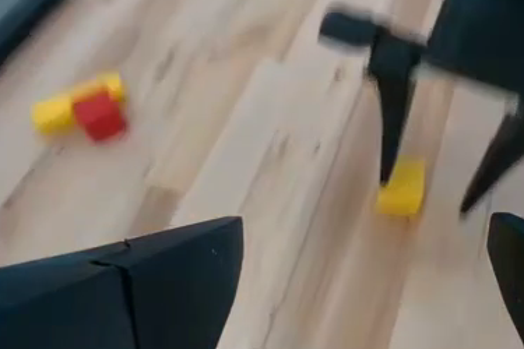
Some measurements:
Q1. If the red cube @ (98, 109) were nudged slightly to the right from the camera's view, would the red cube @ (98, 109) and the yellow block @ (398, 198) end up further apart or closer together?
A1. closer together

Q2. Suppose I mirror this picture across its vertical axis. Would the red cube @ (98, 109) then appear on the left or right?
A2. right

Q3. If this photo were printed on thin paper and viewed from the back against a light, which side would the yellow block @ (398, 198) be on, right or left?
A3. left

